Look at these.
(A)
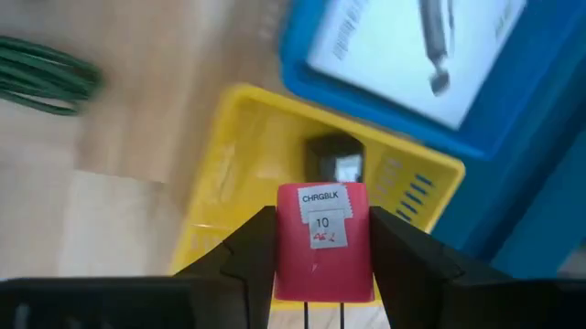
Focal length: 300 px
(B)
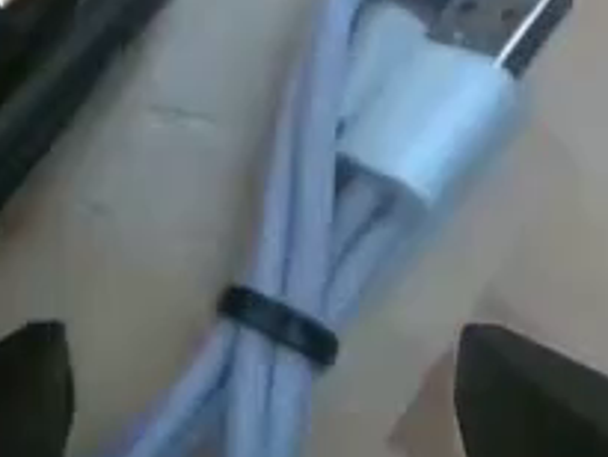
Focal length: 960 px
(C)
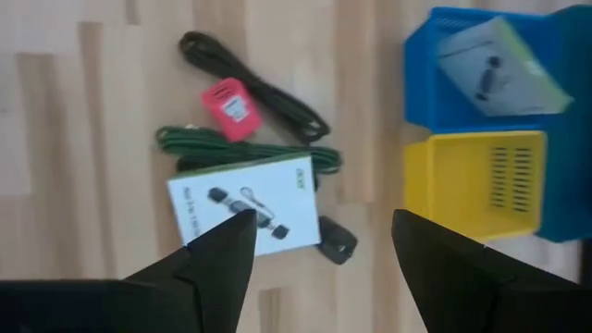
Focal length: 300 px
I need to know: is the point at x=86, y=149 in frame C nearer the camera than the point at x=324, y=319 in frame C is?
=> Yep.
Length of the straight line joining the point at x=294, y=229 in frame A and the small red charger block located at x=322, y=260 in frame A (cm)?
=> It comes to 1.3 cm.
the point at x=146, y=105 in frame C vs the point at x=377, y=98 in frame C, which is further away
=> The point at x=377, y=98 in frame C is the more distant one.
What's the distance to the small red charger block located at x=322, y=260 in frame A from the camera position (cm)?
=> That's 9.3 cm.
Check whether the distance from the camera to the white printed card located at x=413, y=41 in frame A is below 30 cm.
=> Yep.
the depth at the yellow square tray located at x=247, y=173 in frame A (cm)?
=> Approximately 18.8 cm.
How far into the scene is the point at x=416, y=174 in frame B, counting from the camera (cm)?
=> 10.2 cm or so.
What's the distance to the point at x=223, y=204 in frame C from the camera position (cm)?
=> The camera is 24.9 cm from the point at x=223, y=204 in frame C.
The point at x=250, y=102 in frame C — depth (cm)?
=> About 24.8 cm from the camera.
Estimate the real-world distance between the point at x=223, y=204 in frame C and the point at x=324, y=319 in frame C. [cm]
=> Estimated: 18.7 cm.
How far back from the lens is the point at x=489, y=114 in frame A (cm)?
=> The camera is 18.5 cm from the point at x=489, y=114 in frame A.
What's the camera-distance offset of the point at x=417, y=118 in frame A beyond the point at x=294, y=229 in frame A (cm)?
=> The point at x=417, y=118 in frame A is 8.0 cm farther back.
